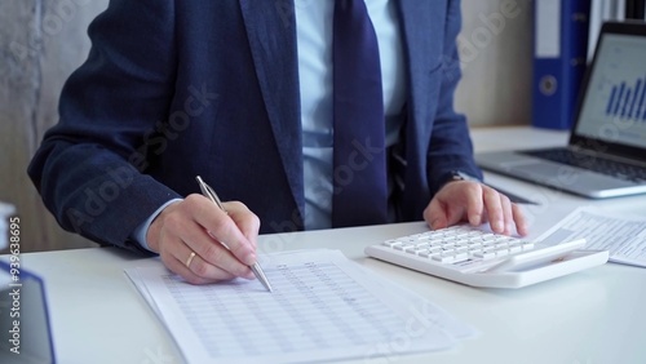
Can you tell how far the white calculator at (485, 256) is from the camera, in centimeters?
108.2
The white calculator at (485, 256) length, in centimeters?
20.0
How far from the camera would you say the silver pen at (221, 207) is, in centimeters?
106.6
